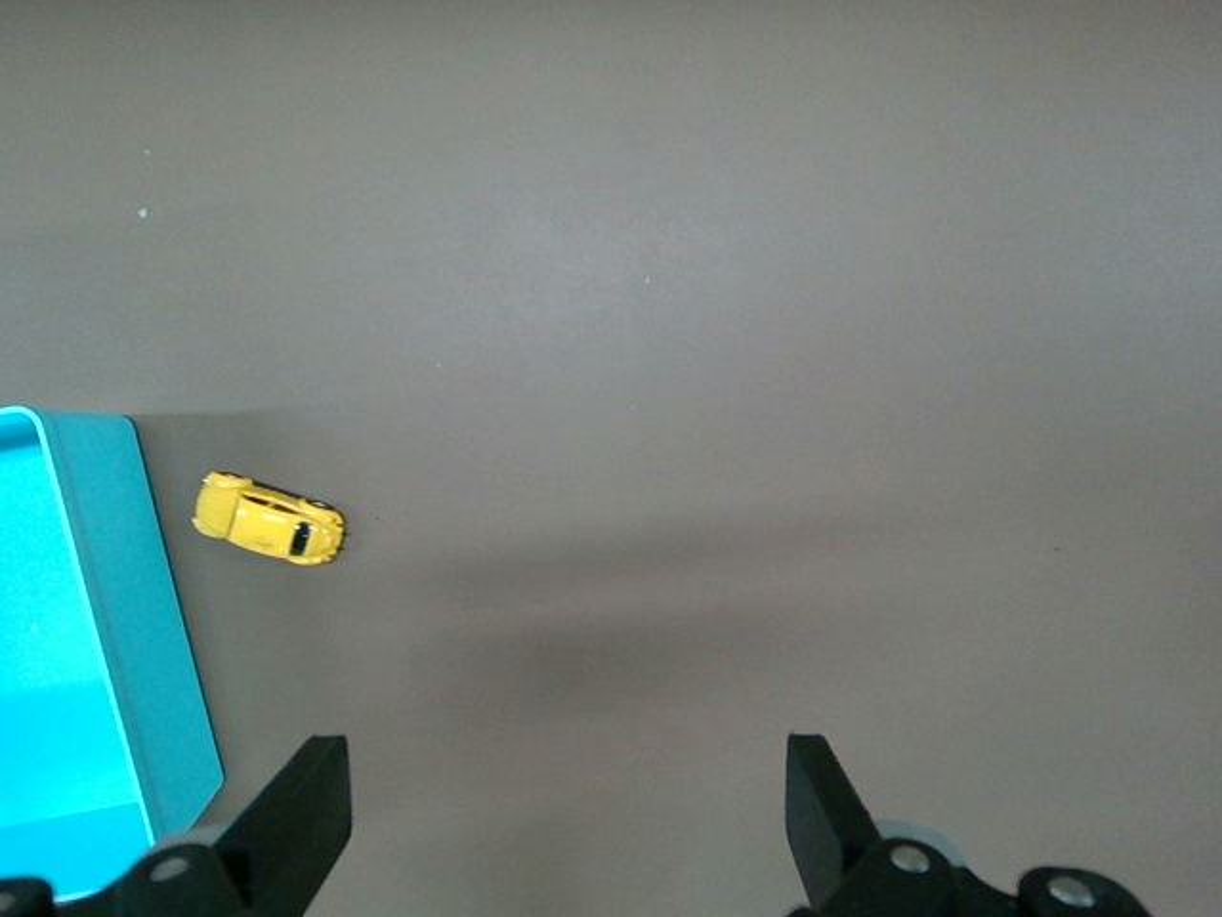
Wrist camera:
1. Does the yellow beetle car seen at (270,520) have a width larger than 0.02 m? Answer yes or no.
yes
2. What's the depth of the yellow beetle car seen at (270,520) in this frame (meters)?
around 0.519 m
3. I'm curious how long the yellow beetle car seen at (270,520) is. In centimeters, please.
around 10.4 cm
